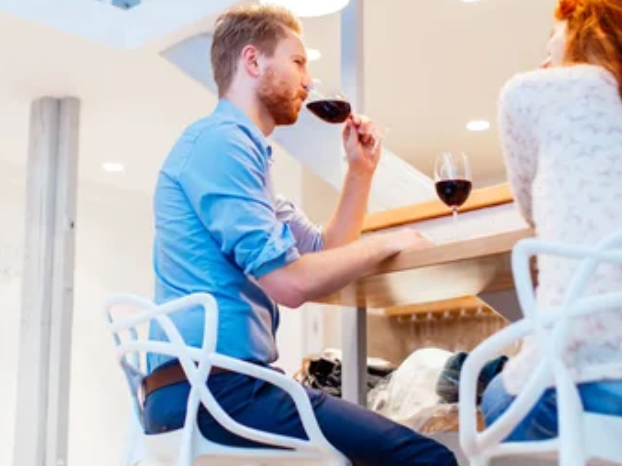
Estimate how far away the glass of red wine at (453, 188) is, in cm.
183.2
